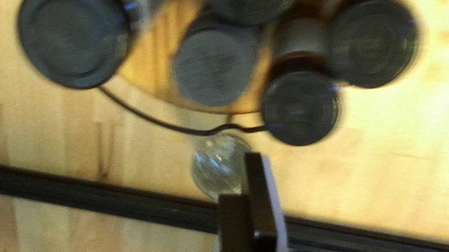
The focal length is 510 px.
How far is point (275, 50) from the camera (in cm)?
27.1
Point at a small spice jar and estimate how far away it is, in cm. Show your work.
Location: (217, 55)
Edge pixels: (199, 103), (228, 23)
Apparent span = √((228 - 199)² + (103 - 23)²) = 85 px
Physical span ≈ 4.3 cm
Distance from the camera = focal length × physical span / apparent span = 510 × 4.3 / 85 = 25.8 cm
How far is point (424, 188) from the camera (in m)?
0.425
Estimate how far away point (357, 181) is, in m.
0.433
